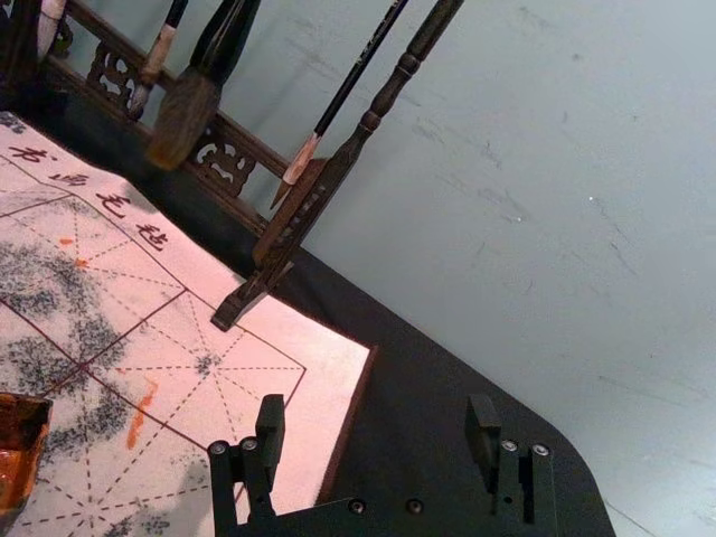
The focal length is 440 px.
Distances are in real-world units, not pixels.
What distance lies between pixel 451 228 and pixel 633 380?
249 mm

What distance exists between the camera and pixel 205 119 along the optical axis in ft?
0.943

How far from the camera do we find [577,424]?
47.8cm

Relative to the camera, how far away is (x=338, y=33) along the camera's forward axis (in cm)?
38.3

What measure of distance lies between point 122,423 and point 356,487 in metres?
0.135

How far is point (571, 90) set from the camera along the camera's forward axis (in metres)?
0.364

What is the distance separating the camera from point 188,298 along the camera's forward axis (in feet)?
0.984

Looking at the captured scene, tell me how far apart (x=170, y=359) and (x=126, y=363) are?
0.024 metres

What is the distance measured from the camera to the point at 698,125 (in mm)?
356

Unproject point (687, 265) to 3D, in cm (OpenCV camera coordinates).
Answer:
(30.4, -0.3, 39.9)

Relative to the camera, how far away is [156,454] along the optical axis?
0.682ft

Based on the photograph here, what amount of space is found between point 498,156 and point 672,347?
25.9cm

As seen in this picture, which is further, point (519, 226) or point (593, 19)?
point (519, 226)

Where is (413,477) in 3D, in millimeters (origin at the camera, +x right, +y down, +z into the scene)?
(39, 140, 294)

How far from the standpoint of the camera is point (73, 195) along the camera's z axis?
0.985 ft

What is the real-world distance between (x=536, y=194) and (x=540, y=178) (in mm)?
14

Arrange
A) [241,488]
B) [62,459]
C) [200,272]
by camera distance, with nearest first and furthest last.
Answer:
[62,459] → [241,488] → [200,272]

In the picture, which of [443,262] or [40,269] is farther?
[443,262]

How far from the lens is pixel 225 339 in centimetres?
29.1

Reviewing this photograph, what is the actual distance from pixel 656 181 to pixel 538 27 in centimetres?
16.6

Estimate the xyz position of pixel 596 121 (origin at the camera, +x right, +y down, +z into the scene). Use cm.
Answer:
(20.4, -12.5, 36.9)

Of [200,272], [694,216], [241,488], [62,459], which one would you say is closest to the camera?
[62,459]

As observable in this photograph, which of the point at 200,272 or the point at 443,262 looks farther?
the point at 443,262
